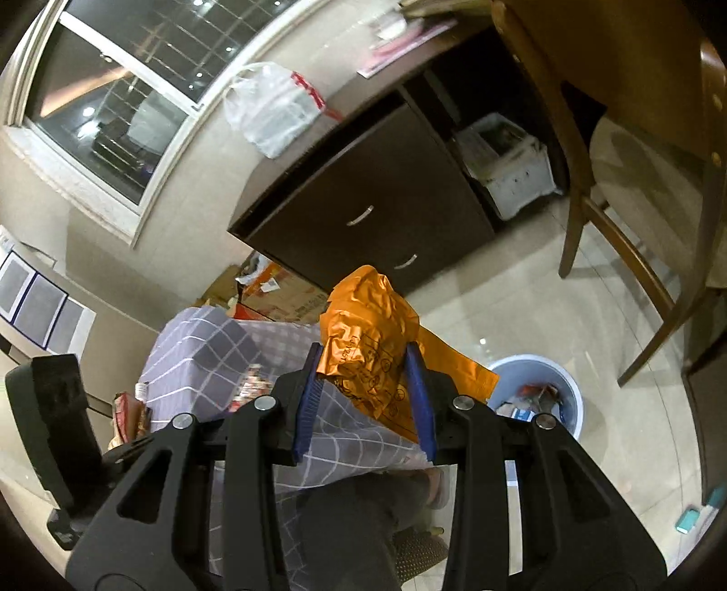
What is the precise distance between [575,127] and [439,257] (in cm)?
63.3

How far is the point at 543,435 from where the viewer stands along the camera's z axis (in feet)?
0.188

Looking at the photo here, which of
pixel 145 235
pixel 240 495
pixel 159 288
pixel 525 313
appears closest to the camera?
pixel 240 495

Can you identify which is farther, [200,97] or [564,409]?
[200,97]

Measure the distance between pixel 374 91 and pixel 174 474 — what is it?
2.203 ft

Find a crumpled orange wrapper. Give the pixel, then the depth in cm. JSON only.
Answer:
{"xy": [363, 319], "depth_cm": 11.1}

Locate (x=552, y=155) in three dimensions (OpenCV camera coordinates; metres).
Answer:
(0.565, -0.378, 0.644)

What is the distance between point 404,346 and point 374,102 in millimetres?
572

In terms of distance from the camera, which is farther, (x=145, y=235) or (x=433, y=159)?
(x=145, y=235)

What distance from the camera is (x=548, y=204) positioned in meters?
0.811

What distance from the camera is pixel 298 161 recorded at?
0.601 metres

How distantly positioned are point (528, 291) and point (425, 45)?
0.761 m

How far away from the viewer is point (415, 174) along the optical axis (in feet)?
2.129

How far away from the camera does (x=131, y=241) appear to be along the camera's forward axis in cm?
110.4

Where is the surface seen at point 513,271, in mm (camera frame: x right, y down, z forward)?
(476, -30, 811)

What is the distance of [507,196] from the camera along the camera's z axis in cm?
76.1

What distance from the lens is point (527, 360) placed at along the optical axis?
0.444 metres

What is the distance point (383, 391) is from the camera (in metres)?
0.107
